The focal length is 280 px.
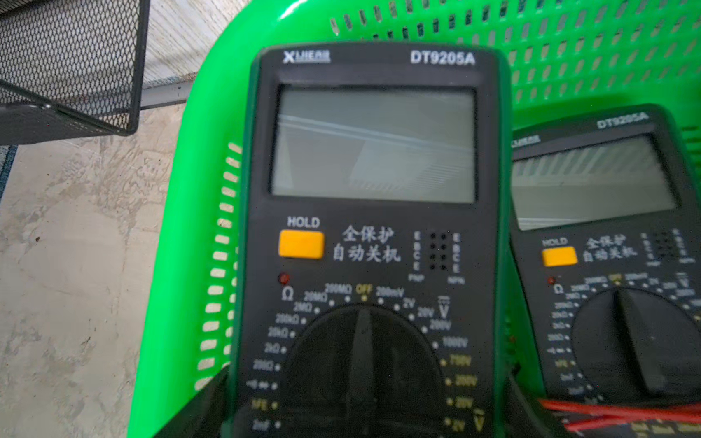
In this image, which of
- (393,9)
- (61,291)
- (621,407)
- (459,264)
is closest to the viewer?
(459,264)

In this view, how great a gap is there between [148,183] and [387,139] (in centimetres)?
29.7

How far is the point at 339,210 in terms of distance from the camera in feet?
0.259

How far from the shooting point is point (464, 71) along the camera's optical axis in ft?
0.261

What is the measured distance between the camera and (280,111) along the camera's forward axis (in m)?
0.086

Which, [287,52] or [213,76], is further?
[213,76]

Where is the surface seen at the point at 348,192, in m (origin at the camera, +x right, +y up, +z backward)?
(0.000, 0.007, -0.079)

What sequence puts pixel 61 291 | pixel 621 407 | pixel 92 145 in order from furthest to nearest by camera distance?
pixel 92 145, pixel 61 291, pixel 621 407

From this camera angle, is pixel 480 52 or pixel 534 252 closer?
pixel 480 52

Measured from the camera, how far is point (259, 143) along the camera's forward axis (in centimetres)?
8.4

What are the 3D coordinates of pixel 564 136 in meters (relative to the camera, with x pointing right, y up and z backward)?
(0.106, 0.038, -0.134)

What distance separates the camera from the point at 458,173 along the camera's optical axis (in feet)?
0.254

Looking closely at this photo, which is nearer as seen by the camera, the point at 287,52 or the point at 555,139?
the point at 287,52

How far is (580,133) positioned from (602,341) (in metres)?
0.090

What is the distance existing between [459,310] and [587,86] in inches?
6.04

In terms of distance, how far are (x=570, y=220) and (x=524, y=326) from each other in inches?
2.00

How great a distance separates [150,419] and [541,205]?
188mm

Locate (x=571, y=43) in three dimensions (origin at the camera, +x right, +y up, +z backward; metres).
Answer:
(0.106, 0.079, -0.130)

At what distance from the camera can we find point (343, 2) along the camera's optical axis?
0.420ft

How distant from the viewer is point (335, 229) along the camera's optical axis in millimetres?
78

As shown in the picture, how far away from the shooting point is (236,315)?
7.8 cm

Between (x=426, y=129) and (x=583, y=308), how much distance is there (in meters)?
0.105

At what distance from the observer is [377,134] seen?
0.266ft
